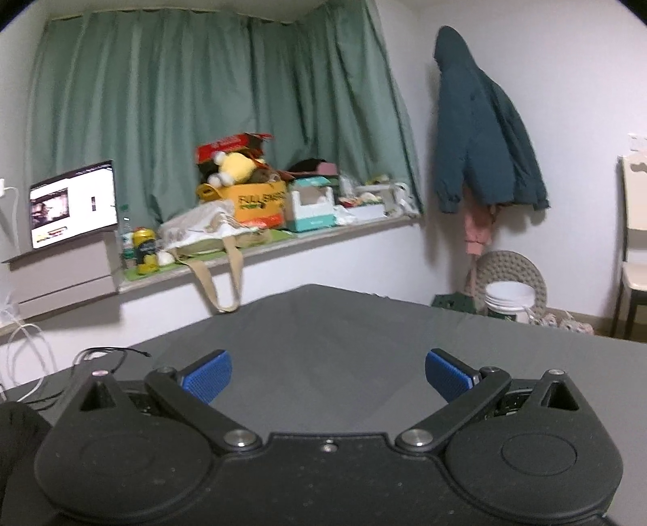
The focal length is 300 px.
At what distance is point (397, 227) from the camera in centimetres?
127.6

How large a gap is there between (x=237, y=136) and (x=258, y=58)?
24.61 inches

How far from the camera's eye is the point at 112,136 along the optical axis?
0.932 metres

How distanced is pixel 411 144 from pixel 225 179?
2.729ft

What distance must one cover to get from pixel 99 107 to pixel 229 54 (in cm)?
72.8

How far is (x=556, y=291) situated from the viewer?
127.6 cm

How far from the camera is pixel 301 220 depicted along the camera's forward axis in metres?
1.047

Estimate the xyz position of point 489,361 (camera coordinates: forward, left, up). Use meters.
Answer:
(0.414, -0.247, -0.122)

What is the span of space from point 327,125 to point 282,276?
103.6 centimetres

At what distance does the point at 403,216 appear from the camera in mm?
1255

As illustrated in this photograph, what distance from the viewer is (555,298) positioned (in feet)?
4.219

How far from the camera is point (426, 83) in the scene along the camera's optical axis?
138.4cm

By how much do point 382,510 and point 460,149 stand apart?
1.247 m

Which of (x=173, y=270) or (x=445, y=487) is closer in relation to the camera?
(x=445, y=487)

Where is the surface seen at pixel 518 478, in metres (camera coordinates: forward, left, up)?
(0.039, -0.035, -0.036)

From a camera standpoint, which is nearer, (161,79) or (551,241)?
(161,79)

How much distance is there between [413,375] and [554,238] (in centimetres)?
134.3

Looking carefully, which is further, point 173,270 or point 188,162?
point 188,162

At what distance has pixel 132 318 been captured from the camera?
63.2cm

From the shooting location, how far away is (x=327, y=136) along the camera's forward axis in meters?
1.526

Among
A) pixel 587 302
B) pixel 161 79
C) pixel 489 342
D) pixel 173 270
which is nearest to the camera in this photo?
pixel 489 342

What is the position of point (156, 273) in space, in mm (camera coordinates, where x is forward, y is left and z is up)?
(655, 427, 24)

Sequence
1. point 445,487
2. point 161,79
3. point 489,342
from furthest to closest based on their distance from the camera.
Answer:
1. point 161,79
2. point 489,342
3. point 445,487
